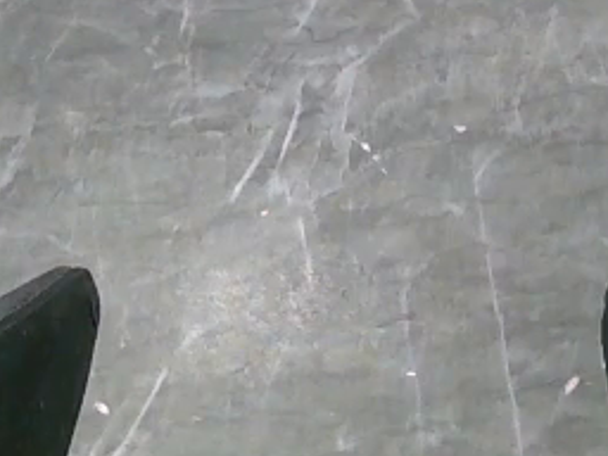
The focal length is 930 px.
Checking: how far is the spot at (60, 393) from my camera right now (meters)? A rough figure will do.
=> 0.13 m
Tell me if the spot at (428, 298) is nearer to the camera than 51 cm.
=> yes
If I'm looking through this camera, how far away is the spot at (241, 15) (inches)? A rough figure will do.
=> 11 in
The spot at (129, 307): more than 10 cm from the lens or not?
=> yes
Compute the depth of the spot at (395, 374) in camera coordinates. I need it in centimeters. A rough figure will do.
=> 23 cm
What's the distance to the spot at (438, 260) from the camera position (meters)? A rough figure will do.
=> 0.24 m
